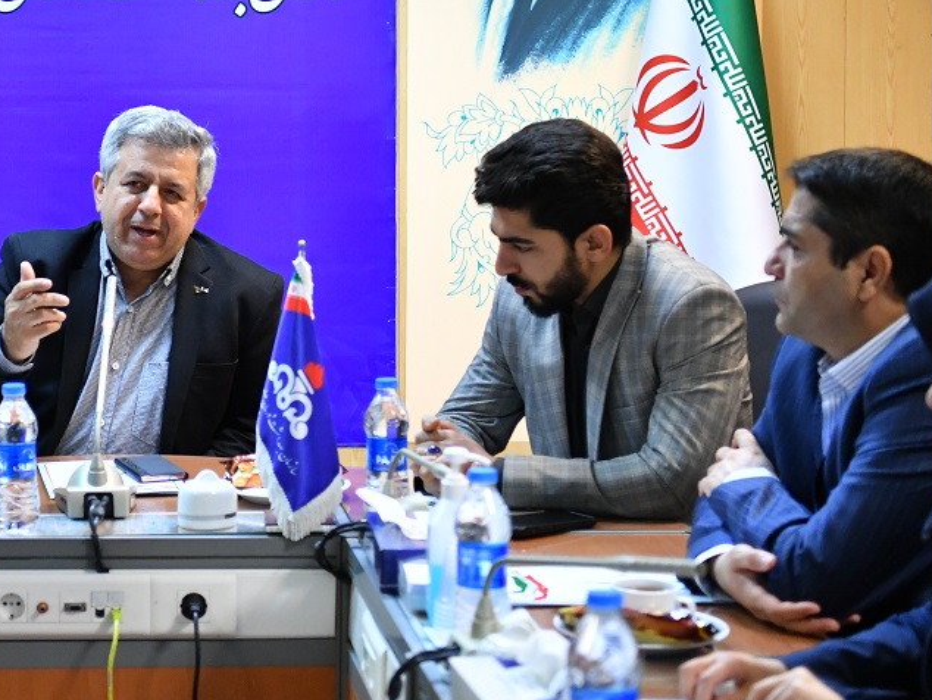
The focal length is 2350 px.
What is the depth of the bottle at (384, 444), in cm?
345.2
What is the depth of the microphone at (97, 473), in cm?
345.1
